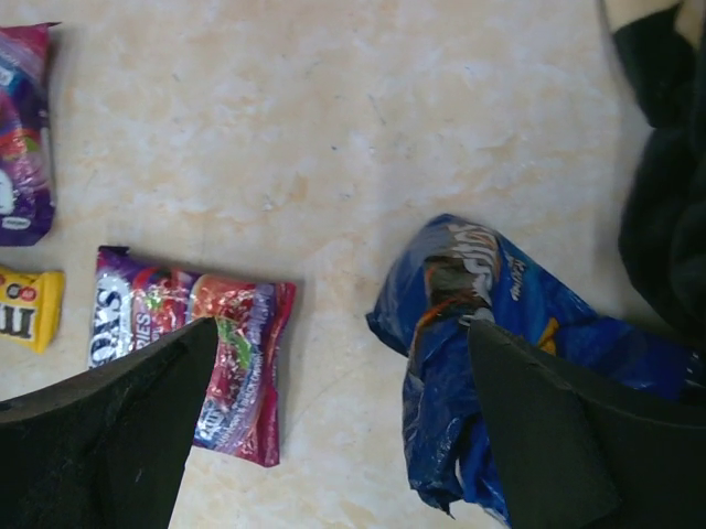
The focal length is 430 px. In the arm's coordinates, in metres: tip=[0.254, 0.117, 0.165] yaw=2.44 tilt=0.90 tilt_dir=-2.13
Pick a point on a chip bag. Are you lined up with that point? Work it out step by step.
Chip bag: at (485, 276)
Where the gripper would land, going straight down: (379, 303)
Offset right in the image ≈ 0.055 m
Offset up in the image ≈ 0.017 m
Image right, in the arm's axes = (cos(yaw), sin(yaw)) = (cos(2.44), sin(2.44)) = (-0.764, 0.645)
Image up, in the arm's axes = (-sin(yaw), cos(yaw)) = (-0.645, -0.764)
Move = offset right × image right + offset up × image up = 0.055 × (-0.764, 0.645) + 0.017 × (-0.645, -0.764) = (-0.053, 0.022) m
New position = tip + move = (0.254, 0.117) + (-0.053, 0.022) = (0.201, 0.139) m
Distance to move = √((-0.053)² + 0.022²) = 0.057 m
Lined up (within 0.02 m)? 0.057 ≥ 0.02, so no
